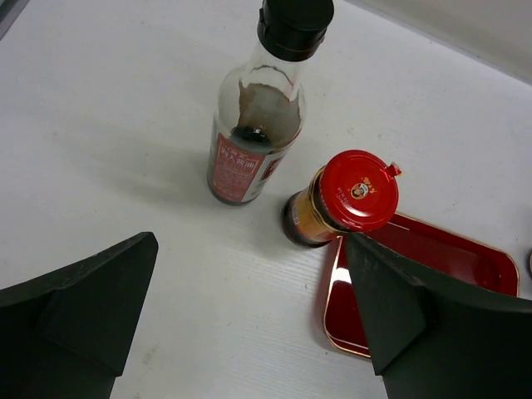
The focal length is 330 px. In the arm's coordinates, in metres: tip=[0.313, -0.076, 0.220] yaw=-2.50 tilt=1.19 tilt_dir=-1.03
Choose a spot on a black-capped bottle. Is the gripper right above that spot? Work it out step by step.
Black-capped bottle: at (259, 116)
Where the gripper would land: (210, 276)
Offset right in the image ~ 0.013 m
Offset up in the image ~ 0.084 m
Image right, in the arm's axes = (cos(yaw), sin(yaw)) = (cos(-2.50), sin(-2.50)) = (-0.801, -0.598)
Image up, in the arm's axes = (-sin(yaw), cos(yaw)) = (0.598, -0.801)
Move = offset right * image right + offset up * image up = 0.013 * (-0.801, -0.598) + 0.084 * (0.598, -0.801) = (0.040, -0.075) m
New position = tip + move = (0.313, -0.076) + (0.040, -0.075) = (0.353, -0.151) m
Length of the move = sqrt(0.040**2 + (-0.075)**2) = 0.085 m
Lined up (within 0.02 m)? 0.085 >= 0.02, so no
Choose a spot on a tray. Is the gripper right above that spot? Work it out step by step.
Tray: at (474, 262)
Where the gripper would land: (210, 276)
Offset right in the image ~ 0.335 m
Offset up in the image ~ 0.018 m
Image right, in the arm's axes = (cos(yaw), sin(yaw)) = (cos(-2.50), sin(-2.50)) = (-0.801, -0.598)
Image up, in the arm's axes = (-sin(yaw), cos(yaw)) = (0.598, -0.801)
Move = offset right * image right + offset up * image up = 0.335 * (-0.801, -0.598) + 0.018 * (0.598, -0.801) = (-0.258, -0.215) m
New position = tip + move = (0.313, -0.076) + (-0.258, -0.215) = (0.055, -0.291) m
Length of the move = sqrt((-0.258)**2 + (-0.215)**2) = 0.336 m
Lined up (within 0.02 m)? 0.336 >= 0.02, so no
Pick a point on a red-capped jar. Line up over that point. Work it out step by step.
Red-capped jar: at (352, 195)
Where the gripper would land: (210, 276)
Offset right in the image ~ 0.094 m
Offset up in the image ~ 0.051 m
Image right, in the arm's axes = (cos(yaw), sin(yaw)) = (cos(-2.50), sin(-2.50)) = (-0.801, -0.598)
Image up, in the arm's axes = (-sin(yaw), cos(yaw)) = (0.598, -0.801)
Move = offset right * image right + offset up * image up = 0.094 * (-0.801, -0.598) + 0.051 * (0.598, -0.801) = (-0.045, -0.097) m
New position = tip + move = (0.313, -0.076) + (-0.045, -0.097) = (0.268, -0.173) m
Length of the move = sqrt((-0.045)**2 + (-0.097)**2) = 0.107 m
Already lined up (within 0.02 m)? 0.107 >= 0.02, so no
